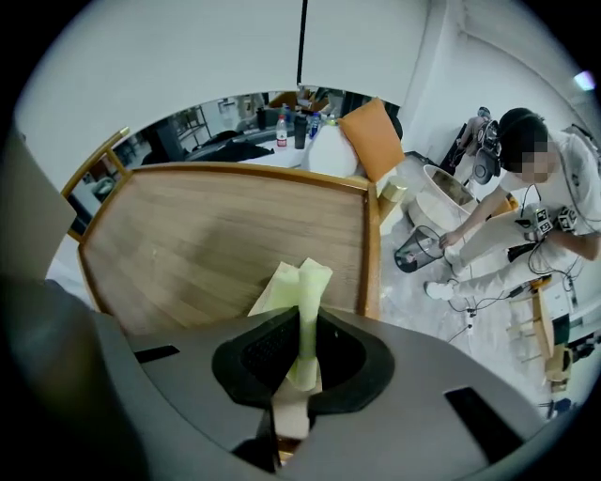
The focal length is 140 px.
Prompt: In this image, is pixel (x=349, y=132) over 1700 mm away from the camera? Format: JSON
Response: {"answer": false}

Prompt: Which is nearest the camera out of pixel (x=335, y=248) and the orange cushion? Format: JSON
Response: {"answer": "pixel (x=335, y=248)"}

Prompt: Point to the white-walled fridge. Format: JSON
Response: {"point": null}

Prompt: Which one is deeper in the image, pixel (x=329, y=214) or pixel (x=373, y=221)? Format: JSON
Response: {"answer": "pixel (x=329, y=214)"}

